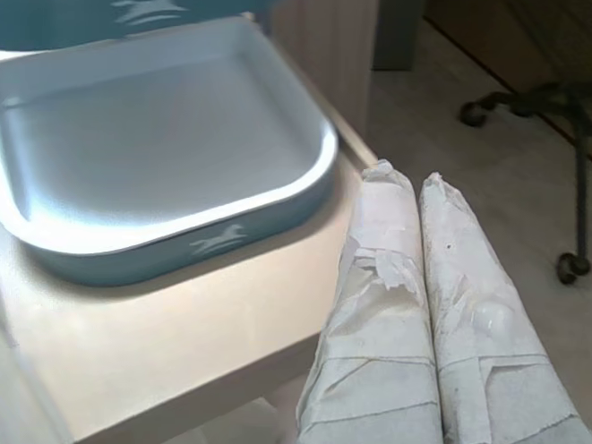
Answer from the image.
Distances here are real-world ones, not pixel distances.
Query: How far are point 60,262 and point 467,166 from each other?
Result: 167 cm
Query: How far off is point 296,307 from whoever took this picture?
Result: 57 cm
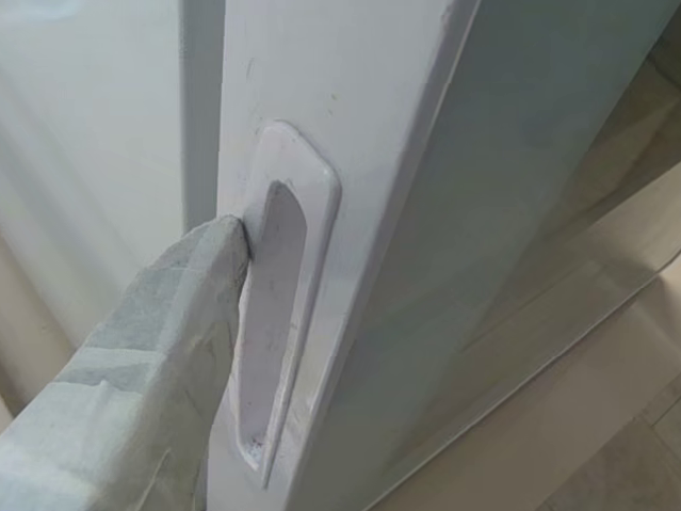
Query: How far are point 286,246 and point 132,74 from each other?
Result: 5 cm
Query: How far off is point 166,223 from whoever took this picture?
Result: 19 cm
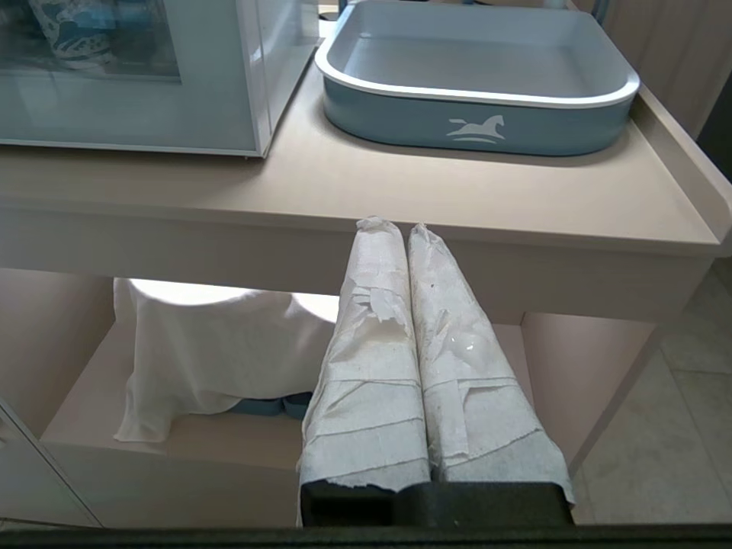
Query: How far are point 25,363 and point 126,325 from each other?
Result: 22 cm
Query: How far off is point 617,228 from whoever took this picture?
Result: 42 cm
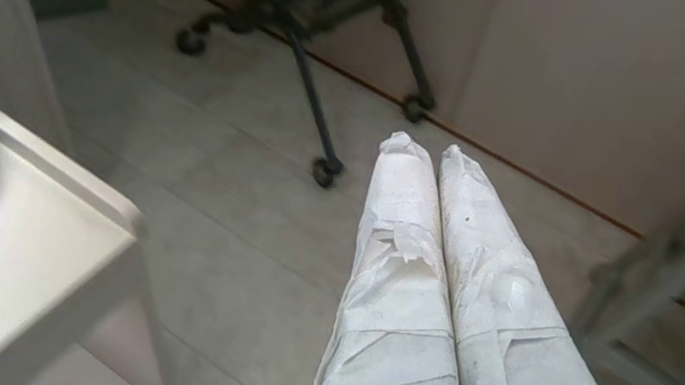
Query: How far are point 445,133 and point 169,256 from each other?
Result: 105 cm
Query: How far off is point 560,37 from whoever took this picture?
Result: 167 cm
